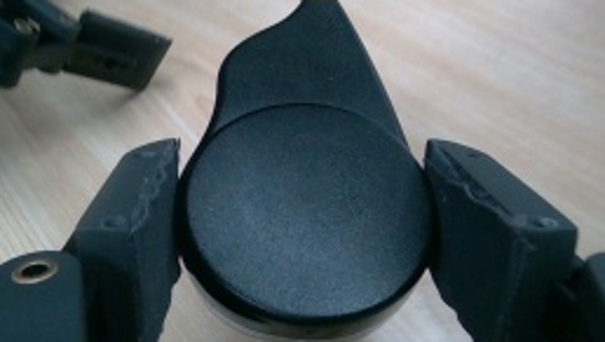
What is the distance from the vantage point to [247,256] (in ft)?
0.274

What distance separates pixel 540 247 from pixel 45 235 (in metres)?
0.155

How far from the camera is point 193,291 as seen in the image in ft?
0.502

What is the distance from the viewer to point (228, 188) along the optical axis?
8.9 centimetres

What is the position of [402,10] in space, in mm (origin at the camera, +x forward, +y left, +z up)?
(227, -44, 71)

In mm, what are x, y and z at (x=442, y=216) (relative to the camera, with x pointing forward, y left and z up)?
(91, -24, -8)

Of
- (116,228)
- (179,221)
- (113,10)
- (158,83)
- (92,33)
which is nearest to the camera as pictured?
(116,228)

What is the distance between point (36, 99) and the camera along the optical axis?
208mm

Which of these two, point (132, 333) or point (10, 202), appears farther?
point (10, 202)

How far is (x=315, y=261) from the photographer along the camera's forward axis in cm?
8.4

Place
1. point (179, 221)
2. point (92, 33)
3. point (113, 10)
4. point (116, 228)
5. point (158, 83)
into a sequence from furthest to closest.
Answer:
point (113, 10) > point (158, 83) > point (92, 33) > point (179, 221) > point (116, 228)

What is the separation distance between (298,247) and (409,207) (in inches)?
0.82

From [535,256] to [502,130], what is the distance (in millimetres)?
123

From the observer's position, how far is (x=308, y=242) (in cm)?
8.5

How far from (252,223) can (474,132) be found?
0.123 m

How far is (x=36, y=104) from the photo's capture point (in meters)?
0.206

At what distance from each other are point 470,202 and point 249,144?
39mm

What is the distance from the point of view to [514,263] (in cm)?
7.3

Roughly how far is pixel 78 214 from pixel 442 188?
132mm

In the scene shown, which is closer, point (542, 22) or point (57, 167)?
point (57, 167)

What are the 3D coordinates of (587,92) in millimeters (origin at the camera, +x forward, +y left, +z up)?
(194, -104, 29)

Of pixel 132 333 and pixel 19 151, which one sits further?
pixel 19 151

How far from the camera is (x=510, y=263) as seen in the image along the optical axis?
2.89 inches
